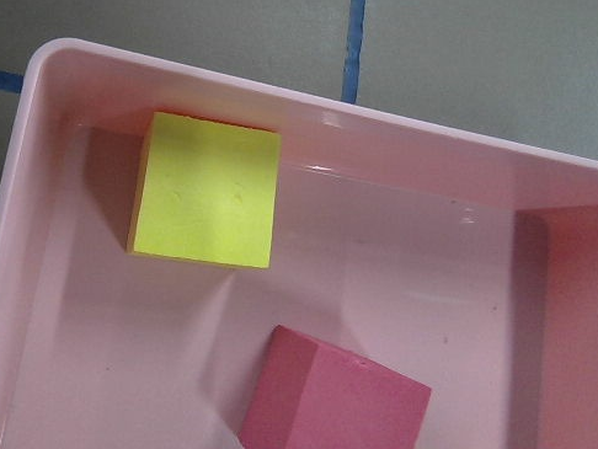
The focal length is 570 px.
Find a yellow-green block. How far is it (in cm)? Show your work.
Location: (208, 174)
Edge pixels: (197, 260), (215, 122)
Apparent size = sqrt((215 - 197)^2 + (260 - 122)^2) = 139 px
Real size ≈ 6.3 cm
Depth = focal length * real size / apparent size = 570 * 6.3 / 139 = 25.8 cm
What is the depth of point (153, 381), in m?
0.30
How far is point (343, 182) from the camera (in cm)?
34.0
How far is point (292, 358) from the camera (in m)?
0.28
